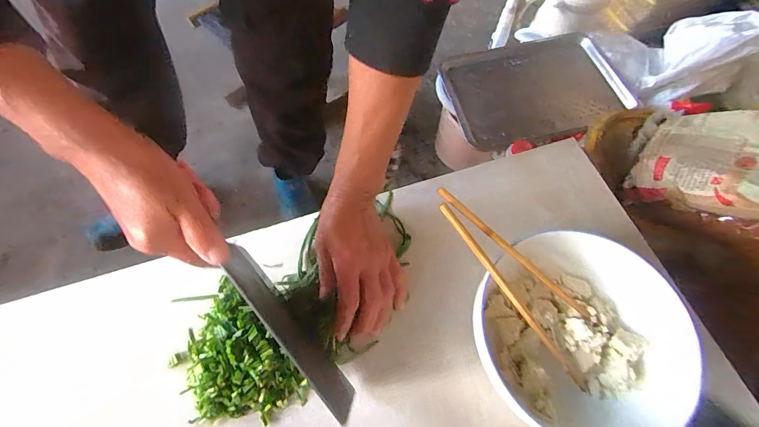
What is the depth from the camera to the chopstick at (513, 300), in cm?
33.2
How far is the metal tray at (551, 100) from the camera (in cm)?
79.6
